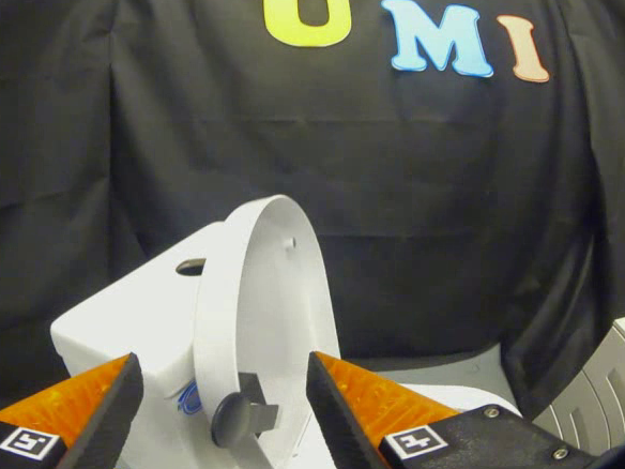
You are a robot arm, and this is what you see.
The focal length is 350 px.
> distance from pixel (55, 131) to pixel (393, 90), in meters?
1.103m.
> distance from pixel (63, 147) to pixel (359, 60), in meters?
1.016m.
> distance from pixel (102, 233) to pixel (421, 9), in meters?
1.494m.
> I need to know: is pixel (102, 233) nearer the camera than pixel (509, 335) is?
Yes.
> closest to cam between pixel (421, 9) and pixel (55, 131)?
Pixel (55, 131).
